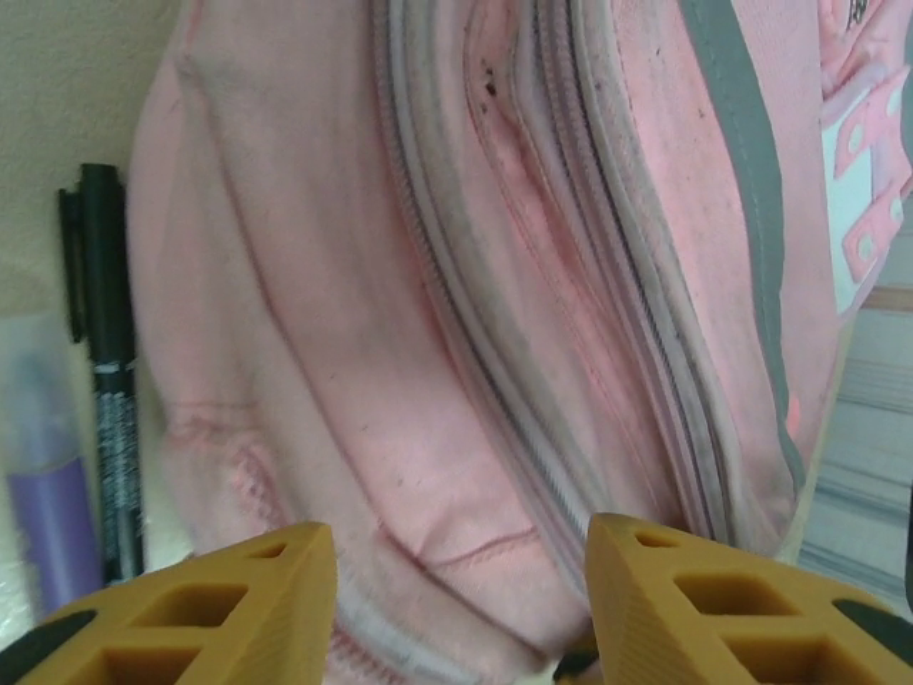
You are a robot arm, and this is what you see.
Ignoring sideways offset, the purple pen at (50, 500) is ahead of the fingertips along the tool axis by 3.1 cm.
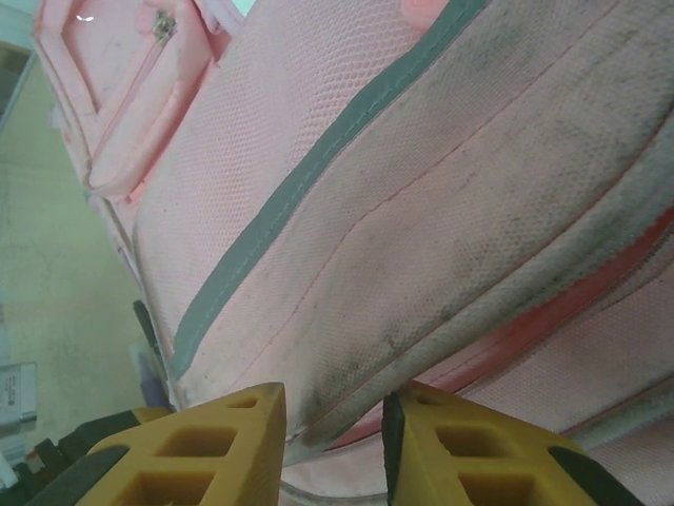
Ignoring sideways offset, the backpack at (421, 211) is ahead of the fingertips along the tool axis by 0.7 cm.
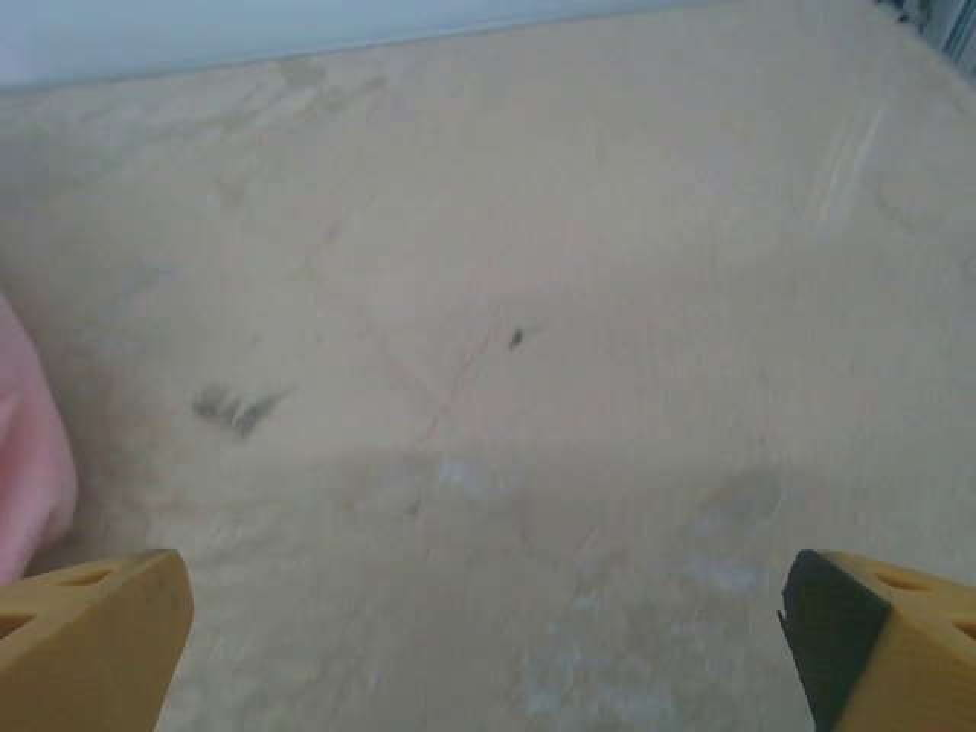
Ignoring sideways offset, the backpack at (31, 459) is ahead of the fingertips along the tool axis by 7.2 cm.
